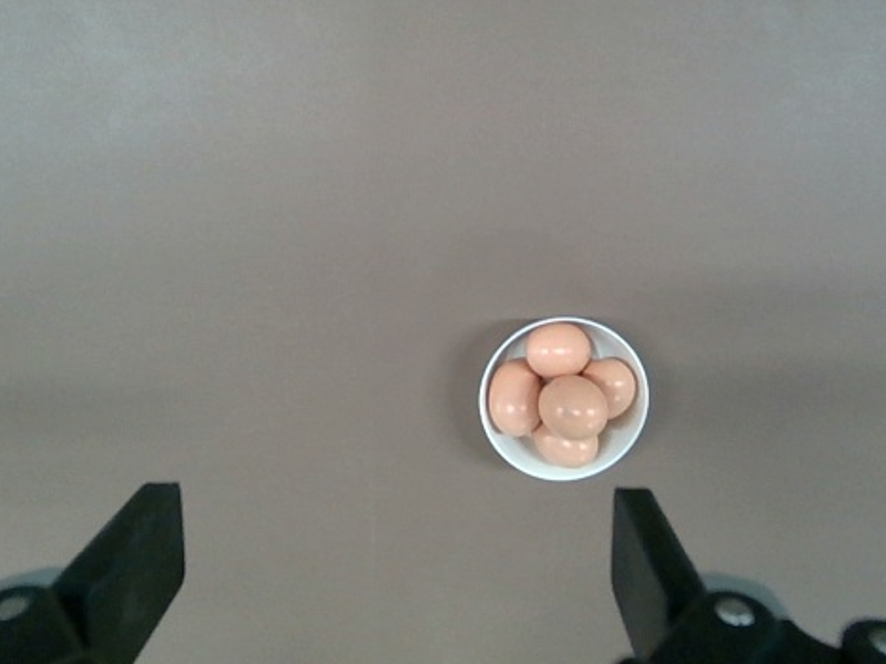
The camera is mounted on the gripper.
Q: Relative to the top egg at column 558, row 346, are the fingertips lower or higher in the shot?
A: In the shot, the fingertips appear lower than the top egg at column 558, row 346.
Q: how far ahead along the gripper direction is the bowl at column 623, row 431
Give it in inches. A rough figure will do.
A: I'd say 14 inches.
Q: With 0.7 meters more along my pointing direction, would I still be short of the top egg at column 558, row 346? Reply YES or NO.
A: NO
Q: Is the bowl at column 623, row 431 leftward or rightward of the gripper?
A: That's right.
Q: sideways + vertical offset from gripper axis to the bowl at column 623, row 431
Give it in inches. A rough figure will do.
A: To center the bowl at column 623, row 431 on the tool axis, the gripper moves 5 inches to the right and 5 inches down.
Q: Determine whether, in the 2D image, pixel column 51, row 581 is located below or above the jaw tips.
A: In the 2D image, pixel column 51, row 581 is below the jaw tips.
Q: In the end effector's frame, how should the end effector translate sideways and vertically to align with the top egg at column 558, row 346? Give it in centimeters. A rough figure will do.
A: Shift 9 centimeters to the right and 5 centimeters down.
